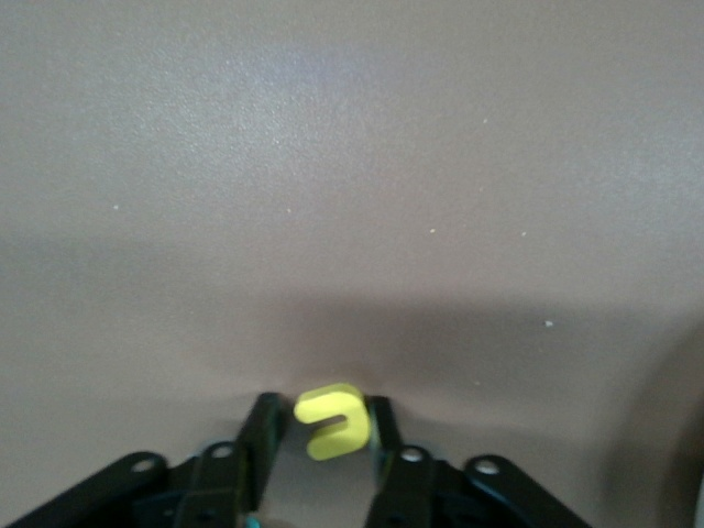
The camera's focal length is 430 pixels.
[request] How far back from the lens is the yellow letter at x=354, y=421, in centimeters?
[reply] 14.8 centimeters
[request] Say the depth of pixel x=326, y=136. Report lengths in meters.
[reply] 0.149 meters
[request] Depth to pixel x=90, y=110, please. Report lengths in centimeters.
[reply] 15.0 centimeters
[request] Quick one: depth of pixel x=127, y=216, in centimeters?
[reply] 15.3 centimeters
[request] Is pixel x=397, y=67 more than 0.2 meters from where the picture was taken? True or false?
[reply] False
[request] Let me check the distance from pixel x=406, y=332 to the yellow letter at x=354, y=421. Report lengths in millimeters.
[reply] 36 millimeters
